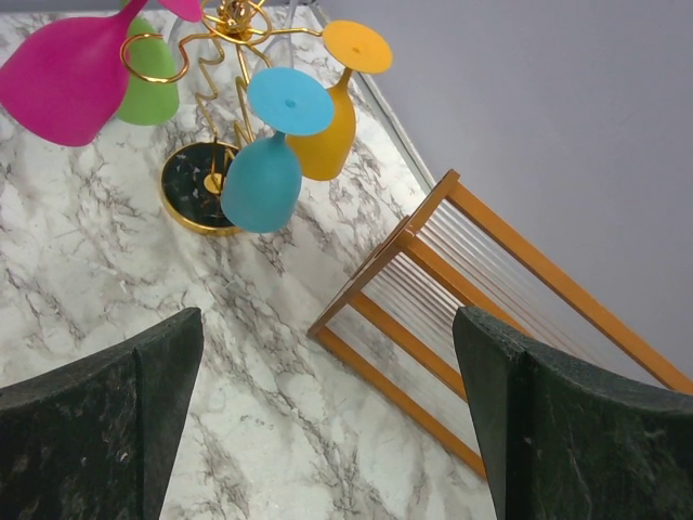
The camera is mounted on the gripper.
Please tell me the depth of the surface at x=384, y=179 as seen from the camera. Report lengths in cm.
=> 78.1 cm.
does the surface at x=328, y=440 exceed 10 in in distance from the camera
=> Yes.
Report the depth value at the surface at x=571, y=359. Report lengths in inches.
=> 3.8 in.
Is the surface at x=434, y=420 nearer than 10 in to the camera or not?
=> No.
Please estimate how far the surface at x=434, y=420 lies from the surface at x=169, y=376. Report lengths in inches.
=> 21.4 in.
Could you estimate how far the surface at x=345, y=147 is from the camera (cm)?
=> 51.4 cm.
